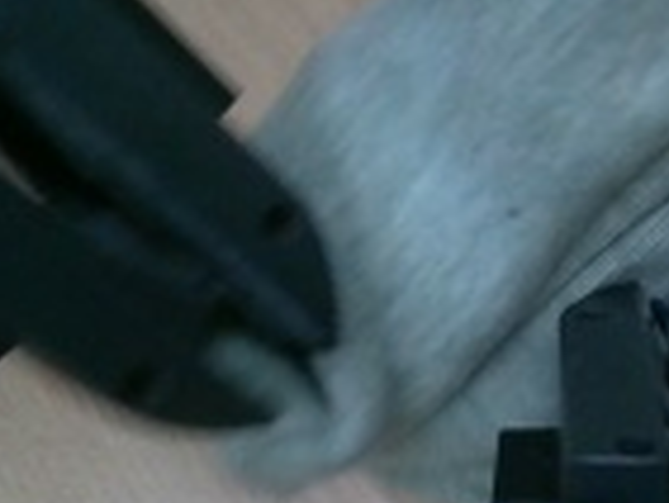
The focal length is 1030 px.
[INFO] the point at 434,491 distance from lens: 11.4 centimetres
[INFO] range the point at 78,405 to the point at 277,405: 6.1 centimetres
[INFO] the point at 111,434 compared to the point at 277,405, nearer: the point at 277,405
